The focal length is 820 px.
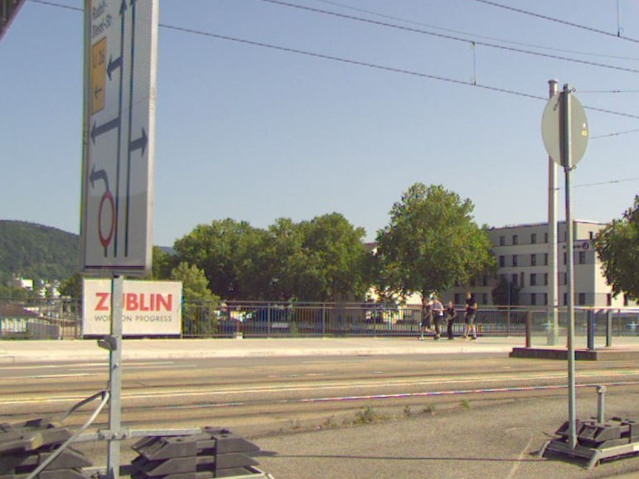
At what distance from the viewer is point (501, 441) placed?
725 cm

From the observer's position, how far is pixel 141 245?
16.1 ft

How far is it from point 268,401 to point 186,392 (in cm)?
113

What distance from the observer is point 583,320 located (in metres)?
19.0

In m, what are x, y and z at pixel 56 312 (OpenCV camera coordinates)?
(-8.54, 2.29, 26.32)

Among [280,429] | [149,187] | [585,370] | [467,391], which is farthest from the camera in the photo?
[585,370]

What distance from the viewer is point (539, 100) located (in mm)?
6819

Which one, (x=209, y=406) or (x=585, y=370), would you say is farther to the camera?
(x=585, y=370)

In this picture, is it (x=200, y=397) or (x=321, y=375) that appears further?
(x=321, y=375)

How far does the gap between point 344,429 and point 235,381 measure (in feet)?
11.3

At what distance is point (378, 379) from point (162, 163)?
7.25 m

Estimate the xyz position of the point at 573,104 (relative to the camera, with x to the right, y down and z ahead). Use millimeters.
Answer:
(2136, -1092, 6987)

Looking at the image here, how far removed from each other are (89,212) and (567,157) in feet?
12.8

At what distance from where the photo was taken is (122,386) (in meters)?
10.2

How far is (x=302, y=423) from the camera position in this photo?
7.90 meters

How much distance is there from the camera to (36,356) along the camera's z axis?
65.3ft

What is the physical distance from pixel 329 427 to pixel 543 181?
25.4 m

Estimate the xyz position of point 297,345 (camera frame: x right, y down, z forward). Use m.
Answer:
(-0.68, 3.12, 24.82)

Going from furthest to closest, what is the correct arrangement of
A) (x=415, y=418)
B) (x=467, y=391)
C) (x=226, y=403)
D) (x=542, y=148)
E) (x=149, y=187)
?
(x=467, y=391), (x=226, y=403), (x=415, y=418), (x=542, y=148), (x=149, y=187)

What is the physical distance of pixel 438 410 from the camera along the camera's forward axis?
879 centimetres

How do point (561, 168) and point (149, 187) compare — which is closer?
point (149, 187)

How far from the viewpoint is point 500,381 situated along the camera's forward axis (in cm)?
1196

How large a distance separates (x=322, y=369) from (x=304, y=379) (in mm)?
2112
